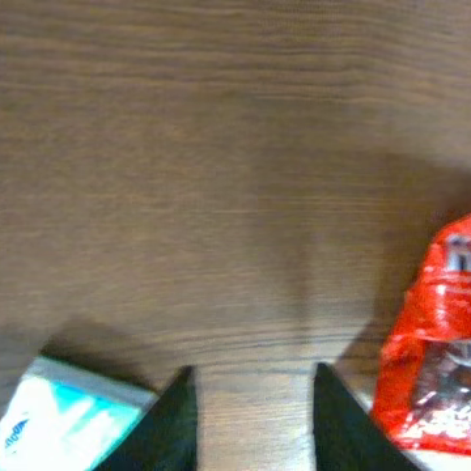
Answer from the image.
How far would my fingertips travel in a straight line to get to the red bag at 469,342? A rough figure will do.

19 cm

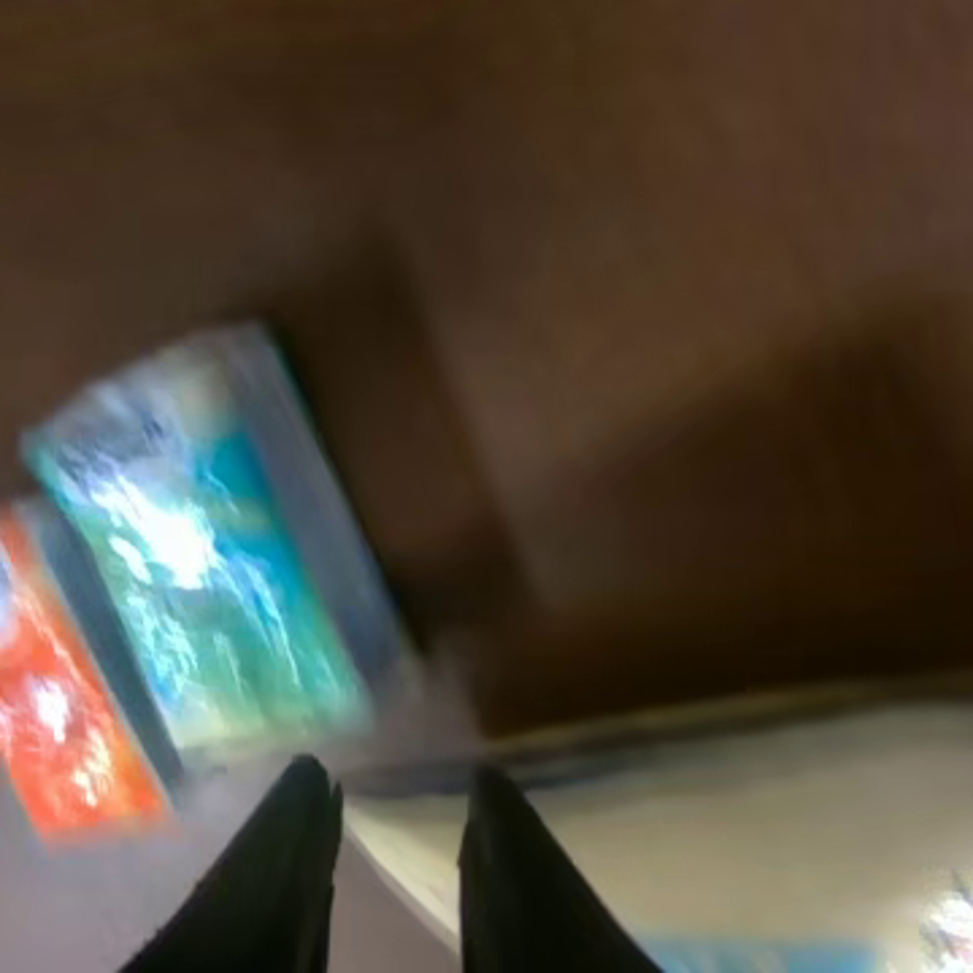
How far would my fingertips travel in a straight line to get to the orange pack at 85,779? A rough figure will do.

13 cm

